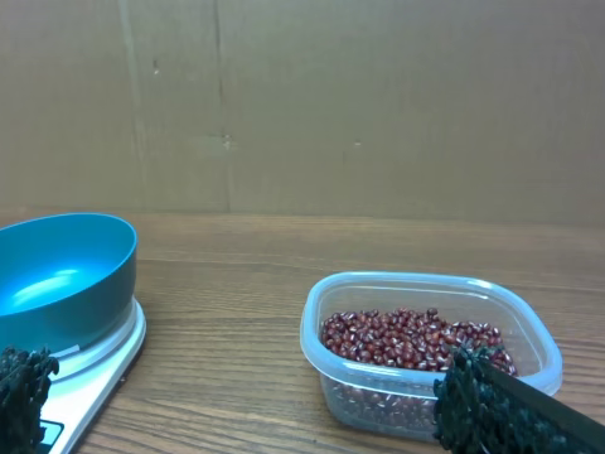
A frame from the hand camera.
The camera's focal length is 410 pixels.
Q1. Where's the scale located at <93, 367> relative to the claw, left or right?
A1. left

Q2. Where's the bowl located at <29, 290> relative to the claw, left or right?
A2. left

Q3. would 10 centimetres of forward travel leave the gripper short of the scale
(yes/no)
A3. yes

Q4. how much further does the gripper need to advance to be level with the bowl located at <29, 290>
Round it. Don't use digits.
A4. twenty-six centimetres

